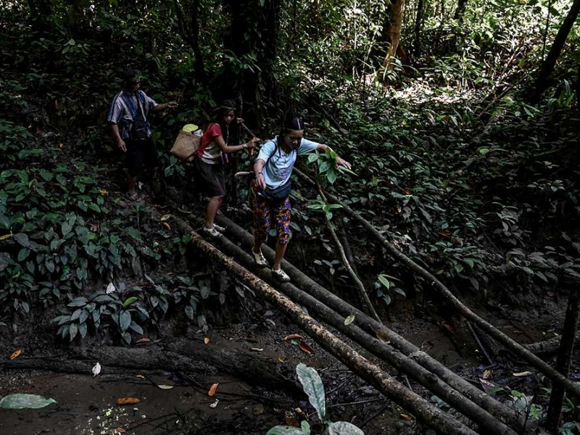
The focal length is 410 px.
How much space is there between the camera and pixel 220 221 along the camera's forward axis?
6.52 m

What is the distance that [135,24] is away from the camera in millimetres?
9547

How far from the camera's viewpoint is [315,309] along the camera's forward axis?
16.0ft

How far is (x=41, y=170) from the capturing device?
6008 mm

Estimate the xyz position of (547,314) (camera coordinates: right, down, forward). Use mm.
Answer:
(4190, 1574, 6727)

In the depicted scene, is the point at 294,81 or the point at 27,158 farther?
the point at 294,81

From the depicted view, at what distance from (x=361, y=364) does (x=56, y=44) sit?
8513mm

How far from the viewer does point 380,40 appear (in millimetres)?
12359

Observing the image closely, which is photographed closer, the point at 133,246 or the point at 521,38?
the point at 133,246

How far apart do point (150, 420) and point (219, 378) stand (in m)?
0.95

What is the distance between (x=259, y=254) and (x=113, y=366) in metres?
2.16

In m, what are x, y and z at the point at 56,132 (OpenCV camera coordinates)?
(-4.01, -1.46, 7.11)

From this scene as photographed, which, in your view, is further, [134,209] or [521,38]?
[521,38]

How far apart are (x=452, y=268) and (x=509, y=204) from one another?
242 centimetres

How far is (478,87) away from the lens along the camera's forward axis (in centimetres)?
1205

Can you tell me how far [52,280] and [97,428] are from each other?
2079 millimetres

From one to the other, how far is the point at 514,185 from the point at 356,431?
7.61 m

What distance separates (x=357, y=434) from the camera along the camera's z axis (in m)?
2.03

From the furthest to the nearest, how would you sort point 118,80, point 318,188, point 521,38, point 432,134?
1. point 521,38
2. point 432,134
3. point 118,80
4. point 318,188

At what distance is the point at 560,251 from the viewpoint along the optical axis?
7461 millimetres

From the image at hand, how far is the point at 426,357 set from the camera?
4379 mm

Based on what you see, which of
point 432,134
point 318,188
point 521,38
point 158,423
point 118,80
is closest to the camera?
point 158,423

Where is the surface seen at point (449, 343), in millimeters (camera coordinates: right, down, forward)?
(2394, 1883, 6195)
